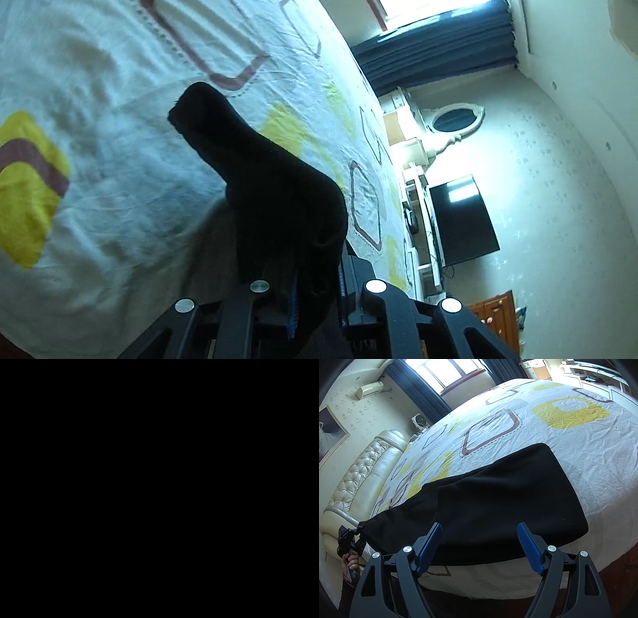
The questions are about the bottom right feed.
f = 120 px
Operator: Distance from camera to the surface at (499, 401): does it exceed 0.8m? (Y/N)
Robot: N
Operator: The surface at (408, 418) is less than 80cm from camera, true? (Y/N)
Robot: N
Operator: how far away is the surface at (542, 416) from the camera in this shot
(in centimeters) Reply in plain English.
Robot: The camera sees the surface at (542, 416) at a depth of 25.4cm.
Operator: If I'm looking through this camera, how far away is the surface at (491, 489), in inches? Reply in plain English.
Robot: The distance between the lens and the surface at (491, 489) is 6.9in.
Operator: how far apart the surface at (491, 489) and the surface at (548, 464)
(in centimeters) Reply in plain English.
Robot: In the real scene, the surface at (491, 489) and the surface at (548, 464) are separated by 8.7cm, point to point.
